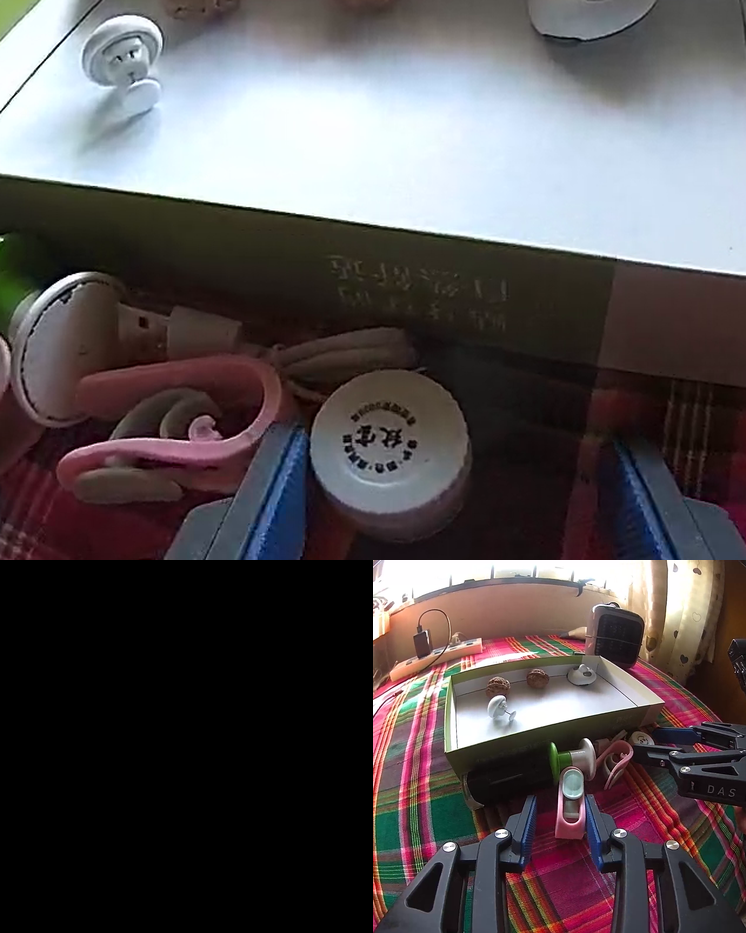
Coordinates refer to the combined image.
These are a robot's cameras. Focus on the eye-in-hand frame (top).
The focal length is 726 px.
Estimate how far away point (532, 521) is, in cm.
12.3
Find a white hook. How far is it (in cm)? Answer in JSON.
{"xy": [124, 55], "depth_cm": 19.3}
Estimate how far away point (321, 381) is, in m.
0.13
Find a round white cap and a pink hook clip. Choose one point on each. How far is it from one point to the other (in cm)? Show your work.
Round white cap: pixel (392, 453), depth ≈ 11.4 cm
Pink hook clip: pixel (174, 435), depth ≈ 12.5 cm
Difference in the image plane ≈ 4.2 cm
Depth difference = 12.5 - 11.4 = 1.1 cm
Total distance = √(difference in the image plane² + depth difference²) = √(4.2² + 1.1²) = 4.3 cm
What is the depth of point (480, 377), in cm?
14.2
